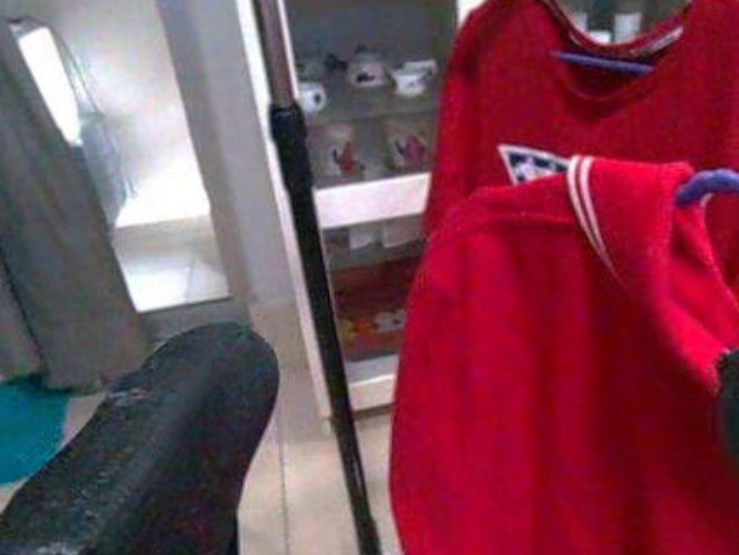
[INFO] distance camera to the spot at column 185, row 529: 2.8 inches
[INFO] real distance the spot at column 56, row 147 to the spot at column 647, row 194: 45.2 inches
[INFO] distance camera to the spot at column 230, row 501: 3.3 inches
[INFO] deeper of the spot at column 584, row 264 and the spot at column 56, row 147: The spot at column 56, row 147
